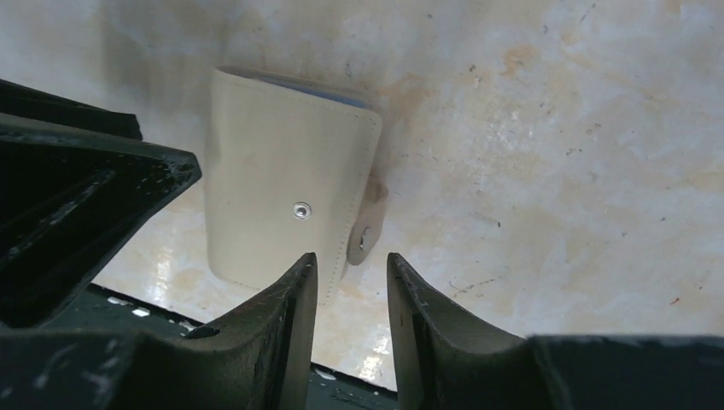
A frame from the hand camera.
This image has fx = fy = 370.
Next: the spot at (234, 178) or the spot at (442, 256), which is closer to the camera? The spot at (234, 178)
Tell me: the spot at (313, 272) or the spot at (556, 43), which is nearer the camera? The spot at (313, 272)
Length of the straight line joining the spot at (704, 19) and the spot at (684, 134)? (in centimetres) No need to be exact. About 5 cm
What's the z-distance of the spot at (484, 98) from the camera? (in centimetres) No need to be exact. About 16 cm
